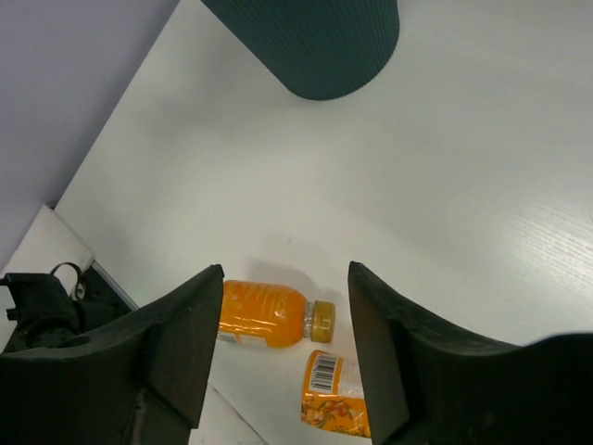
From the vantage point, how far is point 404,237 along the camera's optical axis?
0.372 meters

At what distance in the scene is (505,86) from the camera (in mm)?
368

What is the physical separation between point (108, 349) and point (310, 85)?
1.296ft

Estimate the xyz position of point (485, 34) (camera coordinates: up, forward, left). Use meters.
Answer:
(0.205, 0.391, -0.202)

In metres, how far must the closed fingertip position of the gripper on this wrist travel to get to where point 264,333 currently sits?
0.214

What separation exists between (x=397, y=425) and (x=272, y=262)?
35.2 cm

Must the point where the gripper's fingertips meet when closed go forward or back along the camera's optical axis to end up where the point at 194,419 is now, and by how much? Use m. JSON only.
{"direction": "back", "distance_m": 0.041}

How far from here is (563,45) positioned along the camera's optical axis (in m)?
0.356

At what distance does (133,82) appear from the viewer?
2.062 feet

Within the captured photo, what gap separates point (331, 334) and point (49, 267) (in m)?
0.500

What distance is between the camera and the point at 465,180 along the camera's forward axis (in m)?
0.361

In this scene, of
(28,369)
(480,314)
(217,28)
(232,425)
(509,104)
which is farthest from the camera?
(217,28)

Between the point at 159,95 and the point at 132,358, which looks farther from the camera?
the point at 159,95

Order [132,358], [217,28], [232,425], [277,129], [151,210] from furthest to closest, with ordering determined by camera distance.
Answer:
[217,28]
[151,210]
[277,129]
[232,425]
[132,358]

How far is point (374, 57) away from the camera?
407 millimetres

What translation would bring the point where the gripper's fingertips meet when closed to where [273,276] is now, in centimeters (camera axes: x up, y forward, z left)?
(-4.0, 27.3, 2.3)

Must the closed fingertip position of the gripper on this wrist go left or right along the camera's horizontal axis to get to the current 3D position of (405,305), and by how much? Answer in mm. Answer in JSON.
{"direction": "right", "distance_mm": 34}

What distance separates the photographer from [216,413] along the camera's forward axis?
408 millimetres

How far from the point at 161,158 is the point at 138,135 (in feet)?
0.254

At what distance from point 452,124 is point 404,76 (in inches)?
3.34

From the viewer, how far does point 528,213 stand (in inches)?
13.04

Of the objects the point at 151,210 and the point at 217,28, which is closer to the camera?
the point at 151,210

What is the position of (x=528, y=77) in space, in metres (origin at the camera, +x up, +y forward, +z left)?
(0.147, 0.361, -0.230)

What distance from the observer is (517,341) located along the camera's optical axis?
310 millimetres

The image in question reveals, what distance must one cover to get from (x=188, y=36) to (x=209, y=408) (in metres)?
0.554

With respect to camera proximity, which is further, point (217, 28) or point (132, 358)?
point (217, 28)

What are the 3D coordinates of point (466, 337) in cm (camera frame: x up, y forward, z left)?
(-2.4, 7.6, -3.5)
